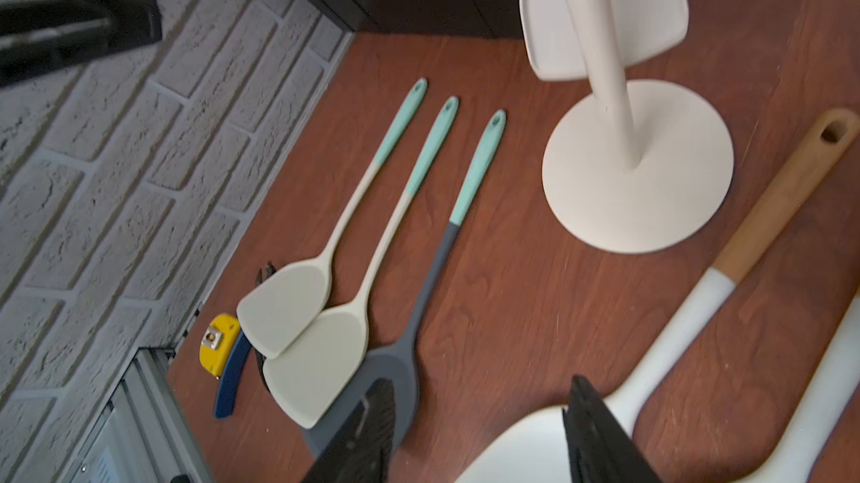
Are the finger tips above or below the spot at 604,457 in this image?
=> In the image, the finger tips are above the spot at 604,457.
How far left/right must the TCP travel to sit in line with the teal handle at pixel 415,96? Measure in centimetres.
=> That's 8.1 cm left.
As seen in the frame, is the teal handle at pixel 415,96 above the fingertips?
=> Yes.
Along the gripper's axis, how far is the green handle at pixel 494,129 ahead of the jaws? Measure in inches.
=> 11.0 in in the pointing direction.
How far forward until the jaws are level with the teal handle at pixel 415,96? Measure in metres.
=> 0.363 m more.
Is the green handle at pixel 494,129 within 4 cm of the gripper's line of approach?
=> Yes.
